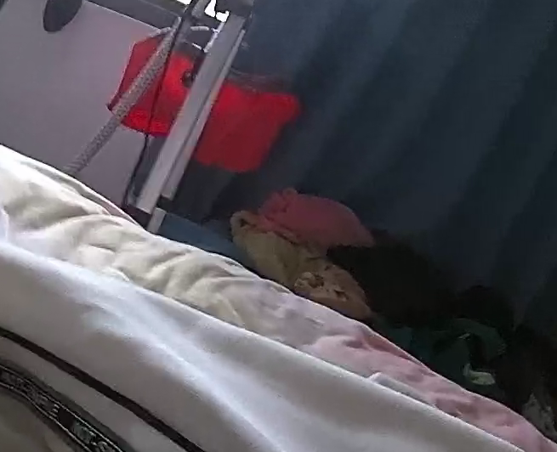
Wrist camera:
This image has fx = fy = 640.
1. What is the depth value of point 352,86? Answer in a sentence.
I'd say 1.58 meters.
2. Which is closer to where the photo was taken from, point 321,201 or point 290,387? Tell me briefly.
Point 290,387, I think.
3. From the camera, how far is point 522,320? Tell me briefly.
Close to 1.70 meters.
